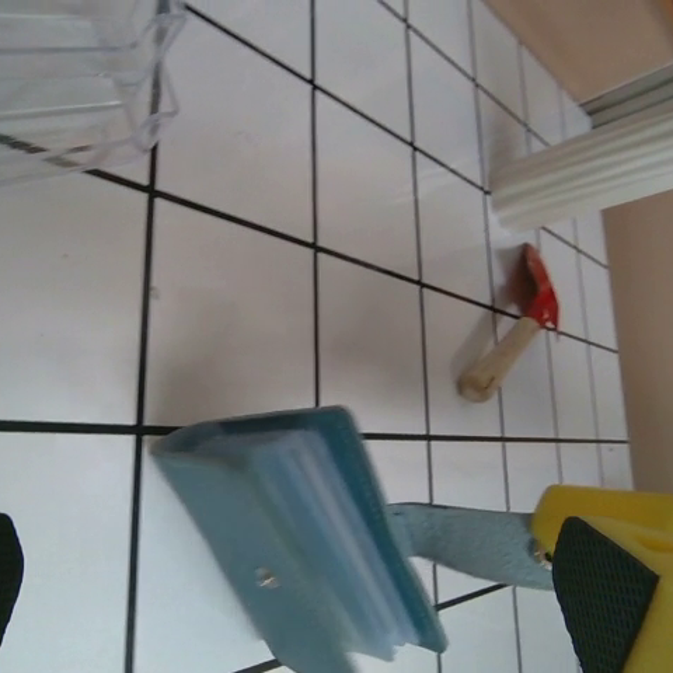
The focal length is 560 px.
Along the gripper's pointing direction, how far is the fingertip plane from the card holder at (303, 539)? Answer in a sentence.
The forward distance from the fingertips along the gripper's pointing direction to the card holder at (303, 539) is 63 mm.

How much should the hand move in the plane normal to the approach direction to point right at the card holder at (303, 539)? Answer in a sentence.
The alignment correction needed for the card holder at (303, 539) in the end effector's frame is 6 mm to the right and 65 mm down.

